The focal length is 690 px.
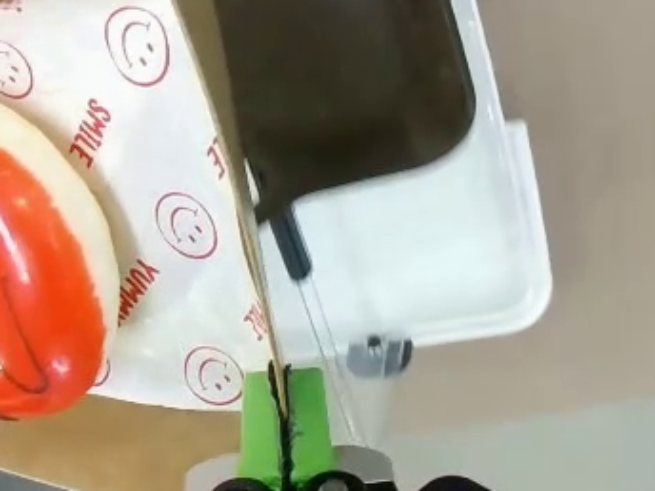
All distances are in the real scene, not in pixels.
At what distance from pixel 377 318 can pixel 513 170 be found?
0.596 feet

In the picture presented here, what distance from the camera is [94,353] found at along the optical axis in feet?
0.487

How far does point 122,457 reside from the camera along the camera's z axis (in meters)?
0.193

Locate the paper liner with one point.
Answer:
[164, 214]

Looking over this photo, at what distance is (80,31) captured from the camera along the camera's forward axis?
0.135 meters

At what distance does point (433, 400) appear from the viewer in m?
0.665

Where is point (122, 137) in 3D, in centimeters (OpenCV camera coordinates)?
(-4.5, -2.4, 14.6)

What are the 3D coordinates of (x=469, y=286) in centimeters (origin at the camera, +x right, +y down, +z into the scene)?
(12.2, 3.5, 58.1)

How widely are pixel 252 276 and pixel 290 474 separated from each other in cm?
4.7

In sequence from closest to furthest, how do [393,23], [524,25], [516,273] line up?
[393,23] → [524,25] → [516,273]

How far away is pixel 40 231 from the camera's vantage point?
5.21 inches

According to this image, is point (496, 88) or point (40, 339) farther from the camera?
point (496, 88)

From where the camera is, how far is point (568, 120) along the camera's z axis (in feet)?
1.670

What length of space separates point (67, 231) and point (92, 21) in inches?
1.77

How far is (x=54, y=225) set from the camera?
135mm

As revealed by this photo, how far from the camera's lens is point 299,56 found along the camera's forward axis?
0.962 ft

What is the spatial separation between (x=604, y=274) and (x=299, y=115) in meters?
0.377

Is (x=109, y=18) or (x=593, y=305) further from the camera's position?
(x=593, y=305)
